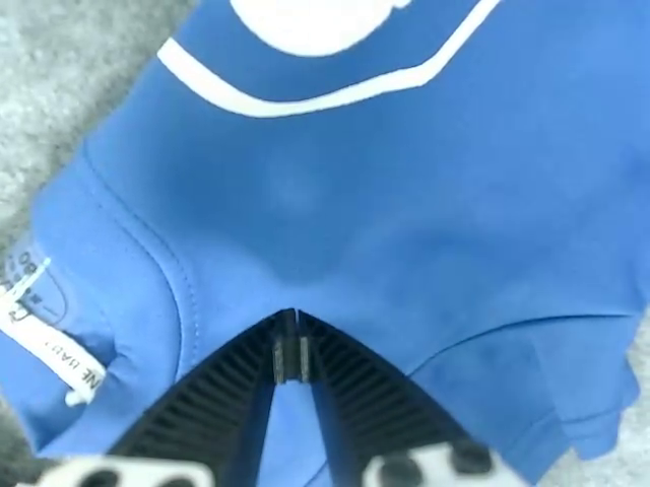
### which of pixel (x=262, y=356) and pixel (x=638, y=275) does the camera see from farther away
A) pixel (x=262, y=356)
B) pixel (x=638, y=275)
B

### If you stretched a string from pixel (x=211, y=217) straight to the blue shirt located at (x=407, y=203), how long would it be?
A) 0.052 m
B) 0.110 m
C) 0.025 m
A

### I'd like to know the distance between pixel (x=350, y=63) and pixel (x=66, y=21).
A) 0.068 m
B) 0.167 m
C) 0.106 m
A

### Where along the depth axis is pixel (x=100, y=436), counting from the camera?
A) 0.127 m
B) 0.088 m
C) 0.061 m
D) 0.182 m
A

### What's the depth to the blue shirt located at (x=407, y=203)?
A) 0.124 m
B) 0.078 m
A

